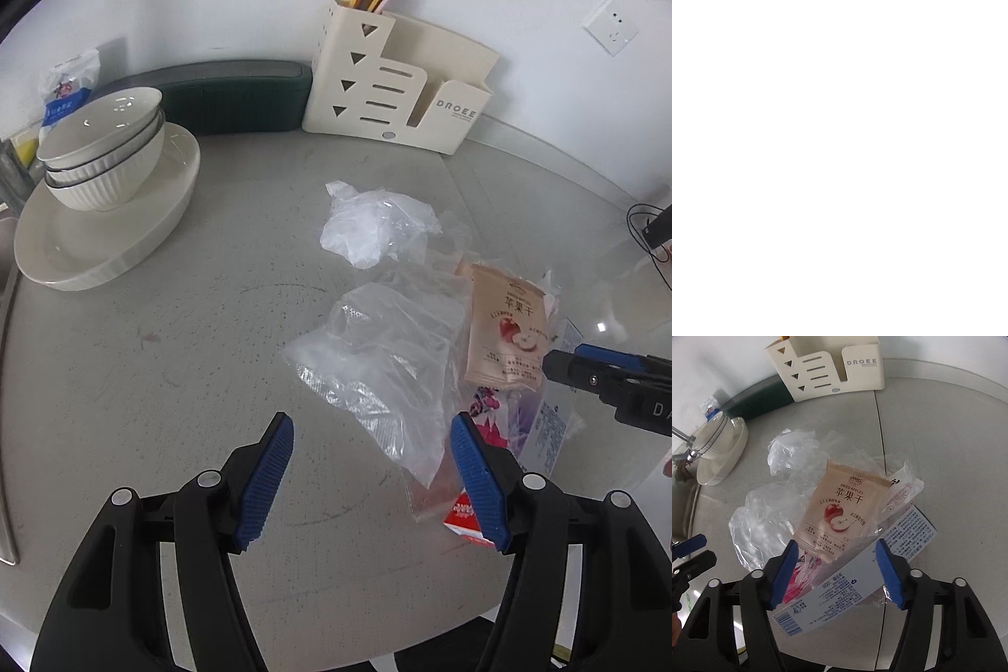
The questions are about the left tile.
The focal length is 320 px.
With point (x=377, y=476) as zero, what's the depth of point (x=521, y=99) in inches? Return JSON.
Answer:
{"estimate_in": 5.0}
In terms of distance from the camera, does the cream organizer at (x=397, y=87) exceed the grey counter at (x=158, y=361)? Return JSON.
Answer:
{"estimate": true}
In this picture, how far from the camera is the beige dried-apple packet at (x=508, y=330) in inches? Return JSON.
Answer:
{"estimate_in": 7.6}
